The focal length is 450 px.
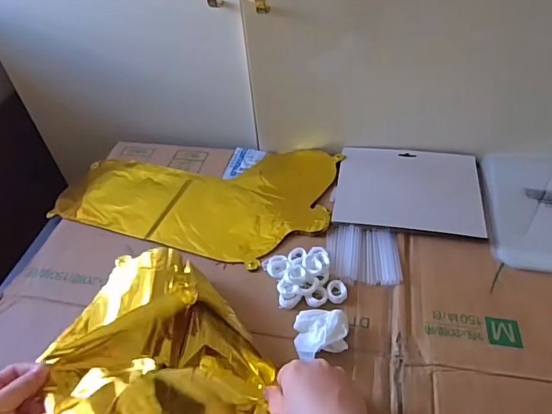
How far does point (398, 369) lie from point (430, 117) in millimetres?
402

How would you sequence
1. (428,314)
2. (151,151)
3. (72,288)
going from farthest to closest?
(151,151)
(72,288)
(428,314)

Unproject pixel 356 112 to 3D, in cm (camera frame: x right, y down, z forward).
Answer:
(13.2, -15.4, 72.8)

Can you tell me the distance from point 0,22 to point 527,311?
0.907 m

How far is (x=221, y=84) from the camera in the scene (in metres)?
1.029

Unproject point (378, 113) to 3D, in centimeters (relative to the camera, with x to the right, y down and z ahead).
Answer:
(16.4, -15.1, 71.9)

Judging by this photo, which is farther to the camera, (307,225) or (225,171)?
(225,171)

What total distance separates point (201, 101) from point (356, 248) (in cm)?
62.8

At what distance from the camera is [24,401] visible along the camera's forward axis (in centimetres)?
37.5

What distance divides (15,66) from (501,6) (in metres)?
0.809

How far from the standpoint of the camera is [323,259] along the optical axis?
0.548 metres

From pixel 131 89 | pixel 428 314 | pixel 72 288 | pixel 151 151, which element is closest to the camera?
pixel 428 314

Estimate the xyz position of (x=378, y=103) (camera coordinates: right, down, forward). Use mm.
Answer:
(163, -166, 714)

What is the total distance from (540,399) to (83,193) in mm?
645

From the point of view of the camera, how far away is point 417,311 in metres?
0.503

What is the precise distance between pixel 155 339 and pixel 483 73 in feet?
1.833

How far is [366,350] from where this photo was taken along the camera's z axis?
1.548ft

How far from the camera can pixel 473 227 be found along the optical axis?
1.888 feet

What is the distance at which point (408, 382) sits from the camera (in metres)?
0.447

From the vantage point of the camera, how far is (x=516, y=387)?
17.06 inches

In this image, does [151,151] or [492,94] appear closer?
[492,94]

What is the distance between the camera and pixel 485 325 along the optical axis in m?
0.485
